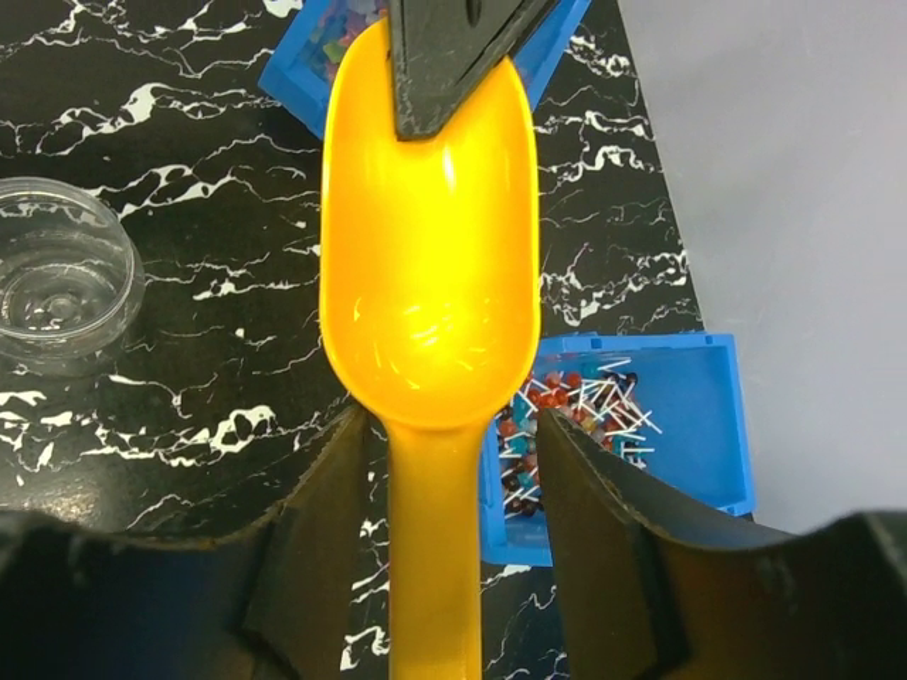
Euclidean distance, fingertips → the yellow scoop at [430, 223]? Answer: The yellow scoop at [430, 223] is located 2.2 inches from the end effector's fingertips.
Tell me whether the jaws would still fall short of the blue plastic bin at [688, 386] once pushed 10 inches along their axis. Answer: nope
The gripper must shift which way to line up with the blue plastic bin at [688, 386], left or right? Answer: For alignment with the blue plastic bin at [688, 386], the direction of travel is right.
